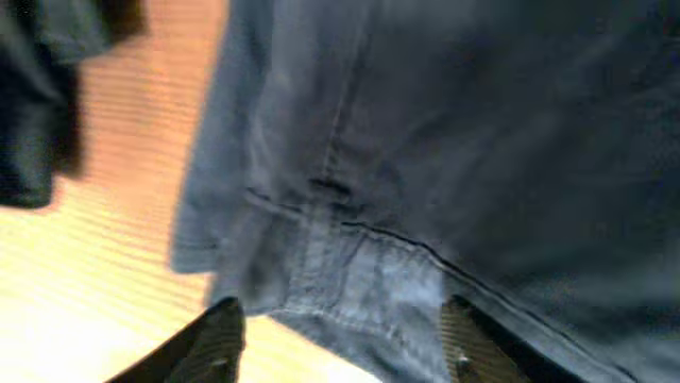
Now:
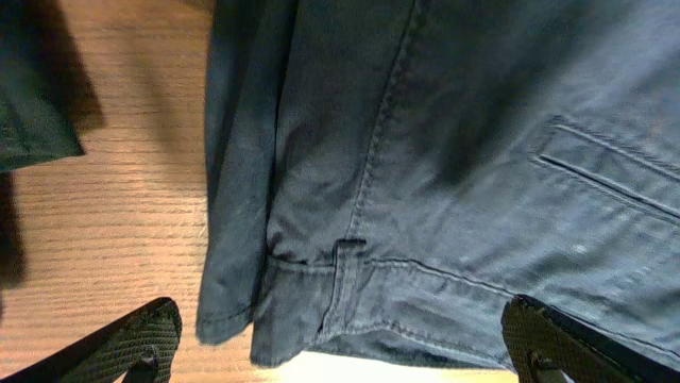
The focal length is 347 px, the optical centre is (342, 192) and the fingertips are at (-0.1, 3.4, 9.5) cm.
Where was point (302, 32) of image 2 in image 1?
out of view
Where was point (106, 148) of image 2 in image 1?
[144, 55]
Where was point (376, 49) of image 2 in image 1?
out of view
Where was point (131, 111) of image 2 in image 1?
[166, 17]
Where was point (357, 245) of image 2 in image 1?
[333, 192]
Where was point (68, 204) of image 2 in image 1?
[116, 109]
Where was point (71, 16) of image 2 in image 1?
out of view
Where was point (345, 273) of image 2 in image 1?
[313, 225]
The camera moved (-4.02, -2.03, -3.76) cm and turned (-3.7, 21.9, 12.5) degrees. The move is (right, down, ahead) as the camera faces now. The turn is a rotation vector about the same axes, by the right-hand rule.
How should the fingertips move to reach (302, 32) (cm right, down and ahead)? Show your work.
Same point in image 1: out of view, so can't triangulate
Estimated depth ≈ 10.4 cm
Right of the camera = (x - centre x) * depth / focal length = (302 - 342) * 10.4 / 347 = -1.2 cm
Down from the camera = (y - centre y) * depth / focal length = (32 - 192) * 10.4 / 347 = -4.8 cm
From the fingertips = (right, down, depth) - fingertips = (-1.2, -4.8, 10.4) - (-0.1, 3.4, 9.5) = (-1.1, -8.2, 0.9) cm
Is that point where the fingertips would close? no
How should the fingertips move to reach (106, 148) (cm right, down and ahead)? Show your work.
Same point in image 1: (144, 55)
Lens distortion: small
Corrected for the turn = (144, 55) rotated by (3.7, -21.9, -12.5) degrees = (-155, 49)
Shift in x = -155 - 106 = -261 px
Pixels from centre = -155 - 342 = -497 px
Depth = (focal length * move right - pixels from centre * move ahead) / shift = (347 * (-4.02) - (-497) * (-3.76)) / (-261) = (-1394.94 - 1868.72) / (-261) = -3263.66 / (-261) = 12.5 cm
Right of the camera = (x - centre x) * depth / focal length = (106 - 342) * 12.5 / 347 = -8.5 cm
Down from the camera = (y - centre y) * depth / focal length = (148 - 192) * 12.5 / 347 = -1.6 cm
From the fingertips = (right, down, depth) - fingertips = (-8.5, -1.6, 12.5) - (-0.1, 3.4, 9.5) = (-8.4, -5.0, 3.0) cm
Is that point where the fingertips would close? no
